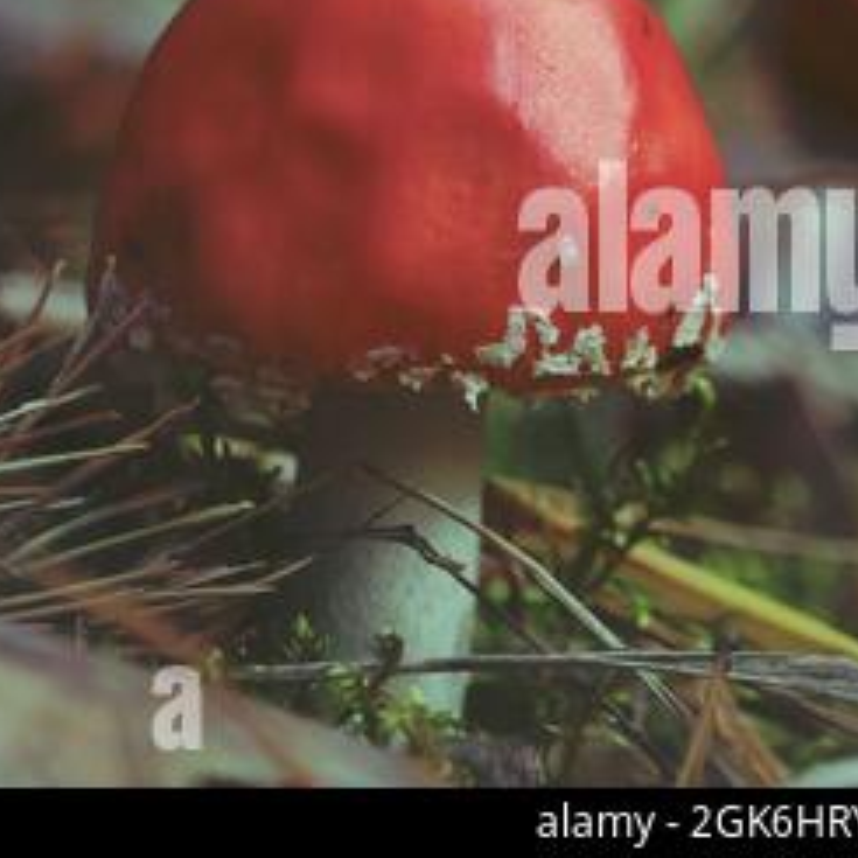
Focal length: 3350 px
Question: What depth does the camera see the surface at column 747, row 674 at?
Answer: 36.7cm

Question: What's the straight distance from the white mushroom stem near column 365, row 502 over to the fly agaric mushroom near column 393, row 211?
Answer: 4.4cm

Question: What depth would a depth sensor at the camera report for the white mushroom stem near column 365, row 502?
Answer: 36.8cm

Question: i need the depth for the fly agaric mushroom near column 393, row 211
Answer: 33.7cm

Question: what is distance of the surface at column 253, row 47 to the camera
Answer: 34.6cm

